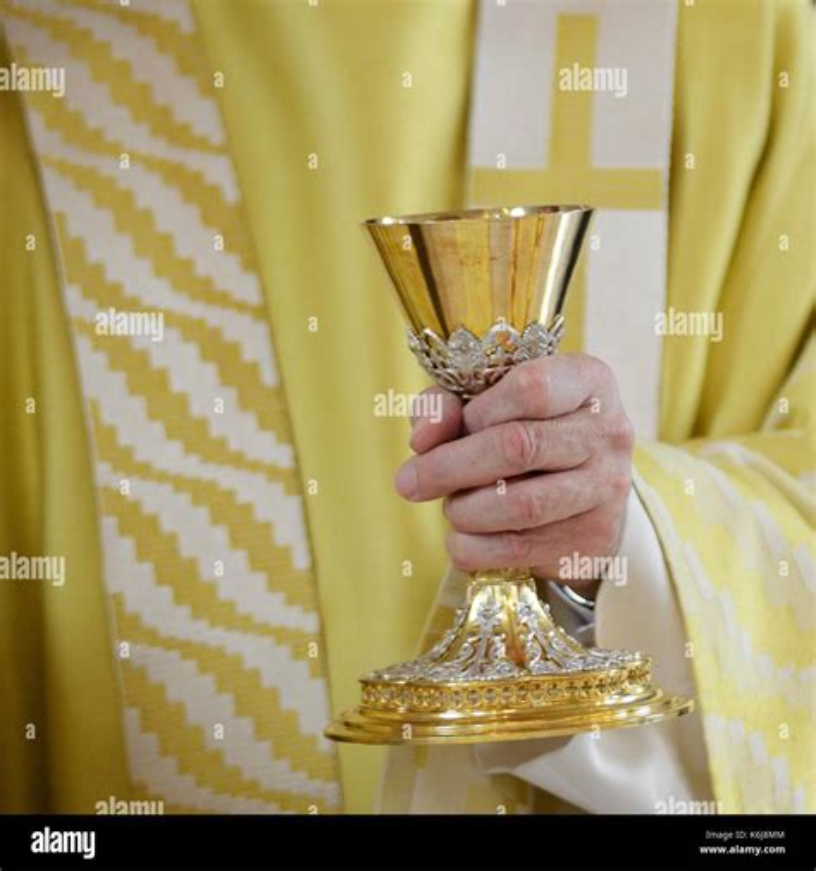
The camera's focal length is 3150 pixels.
Question: between the spot at (763,615) and the chalice base which is further from camera
A) the spot at (763,615) B) the chalice base
Answer: A) the spot at (763,615)

Question: How far from the camera would you say the gold chalice cup is?
A) 1.27 m B) 0.39 m C) 0.71 m
Answer: A) 1.27 m

Question: I'd like the distance from the camera to the spot at (90,386).
A) 1.45 m B) 2.65 m
Answer: A) 1.45 m

